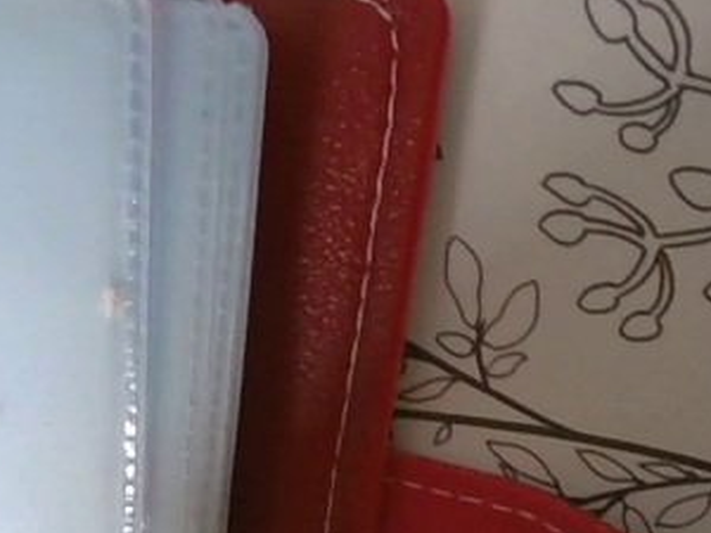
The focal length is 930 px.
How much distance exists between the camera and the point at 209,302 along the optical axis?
79 millimetres

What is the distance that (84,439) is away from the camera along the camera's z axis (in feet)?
0.272

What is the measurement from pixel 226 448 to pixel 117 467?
10 millimetres

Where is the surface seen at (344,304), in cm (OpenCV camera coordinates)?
(-0.1, 0.3, 8.3)

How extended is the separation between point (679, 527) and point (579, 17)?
4.4 centimetres

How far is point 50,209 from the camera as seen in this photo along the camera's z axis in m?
0.078

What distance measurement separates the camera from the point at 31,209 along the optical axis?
7.9 centimetres

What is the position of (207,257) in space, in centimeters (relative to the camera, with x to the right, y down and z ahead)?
(-1.2, -0.1, 7.8)

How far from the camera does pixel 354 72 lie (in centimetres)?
8.0

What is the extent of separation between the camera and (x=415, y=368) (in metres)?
0.084

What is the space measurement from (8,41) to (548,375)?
0.053 metres

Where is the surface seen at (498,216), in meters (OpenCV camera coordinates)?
(0.012, -0.004, 0.080)

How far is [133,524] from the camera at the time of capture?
84mm

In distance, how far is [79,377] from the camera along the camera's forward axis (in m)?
0.082

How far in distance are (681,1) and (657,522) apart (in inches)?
1.73

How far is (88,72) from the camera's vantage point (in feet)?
0.247

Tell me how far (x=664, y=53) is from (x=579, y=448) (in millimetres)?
34

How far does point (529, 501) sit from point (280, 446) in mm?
24
